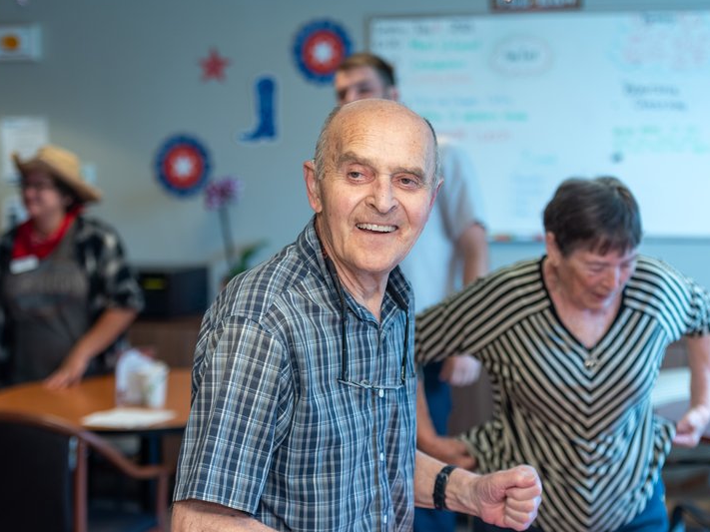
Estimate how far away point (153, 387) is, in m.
3.67
